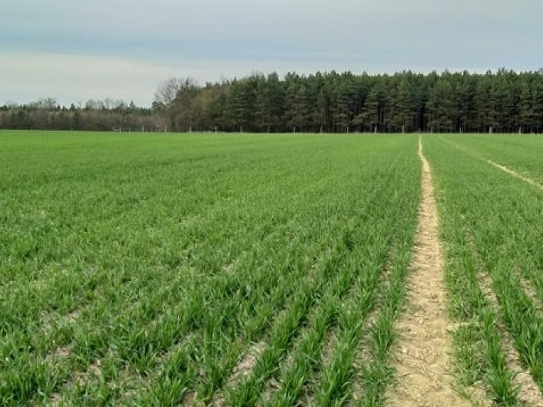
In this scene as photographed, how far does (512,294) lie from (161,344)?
12.9 feet

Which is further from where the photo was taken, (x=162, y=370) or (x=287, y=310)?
(x=287, y=310)

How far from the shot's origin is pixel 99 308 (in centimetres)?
515

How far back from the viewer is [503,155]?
32956 mm

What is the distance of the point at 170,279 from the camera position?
20.8ft

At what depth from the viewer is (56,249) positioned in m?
7.61

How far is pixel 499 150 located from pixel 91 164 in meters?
31.2

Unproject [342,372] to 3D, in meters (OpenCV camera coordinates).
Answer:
(0.56, 1.33, 3.78)

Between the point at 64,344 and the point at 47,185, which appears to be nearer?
the point at 64,344

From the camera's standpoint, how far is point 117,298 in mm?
5569

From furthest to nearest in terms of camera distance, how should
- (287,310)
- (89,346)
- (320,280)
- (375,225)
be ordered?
(375,225) → (320,280) → (287,310) → (89,346)

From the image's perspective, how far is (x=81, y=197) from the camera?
44.3ft

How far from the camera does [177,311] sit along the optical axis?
5.01 metres

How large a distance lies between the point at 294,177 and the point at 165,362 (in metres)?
15.7

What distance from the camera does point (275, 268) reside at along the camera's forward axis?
6.62m

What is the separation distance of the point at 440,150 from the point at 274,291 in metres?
39.1

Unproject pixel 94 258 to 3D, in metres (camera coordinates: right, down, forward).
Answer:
(-2.60, 0.81, 7.31)

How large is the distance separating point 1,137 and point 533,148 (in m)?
60.0

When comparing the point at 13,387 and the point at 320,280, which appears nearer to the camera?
the point at 13,387

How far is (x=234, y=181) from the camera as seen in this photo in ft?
59.8

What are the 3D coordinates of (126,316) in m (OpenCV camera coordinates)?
(-1.42, 1.12, 4.88)

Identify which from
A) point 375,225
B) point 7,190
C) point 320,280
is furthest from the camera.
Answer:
point 7,190

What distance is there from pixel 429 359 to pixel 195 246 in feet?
15.3
